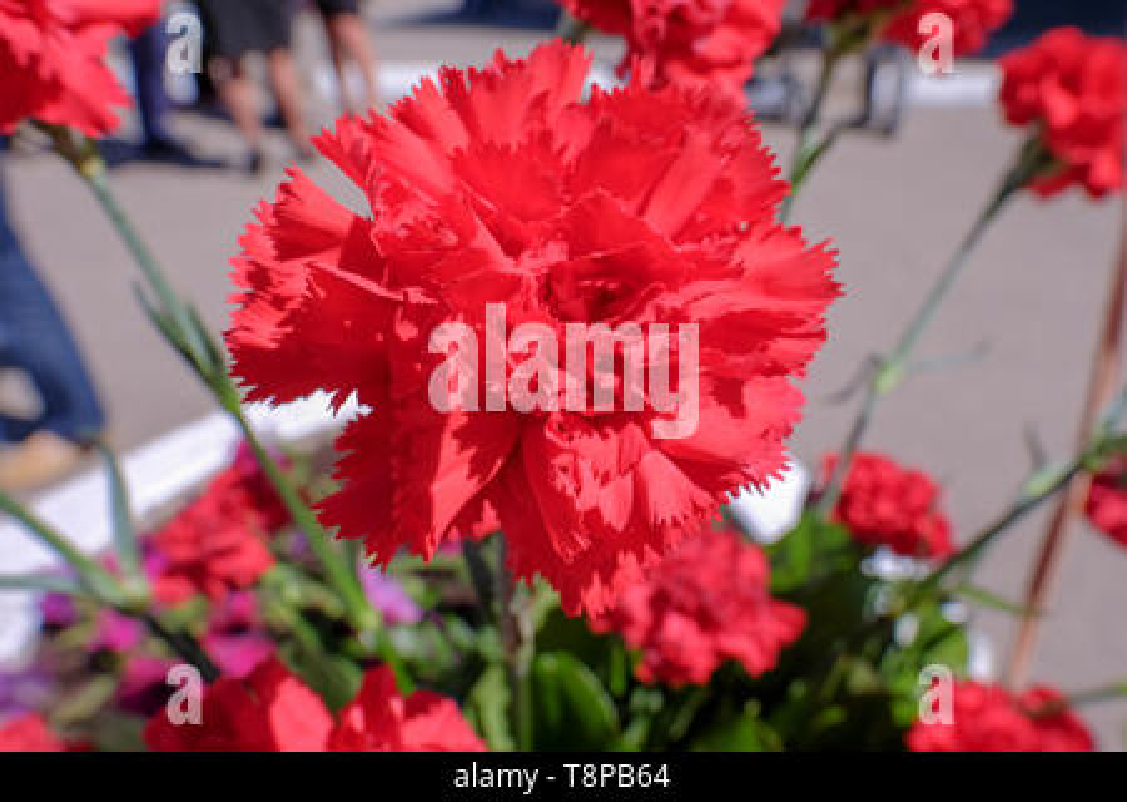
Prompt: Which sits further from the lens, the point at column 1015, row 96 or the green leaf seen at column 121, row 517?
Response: point at column 1015, row 96

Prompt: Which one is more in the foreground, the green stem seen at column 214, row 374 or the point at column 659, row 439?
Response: point at column 659, row 439

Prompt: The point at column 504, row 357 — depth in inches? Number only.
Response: 5.2

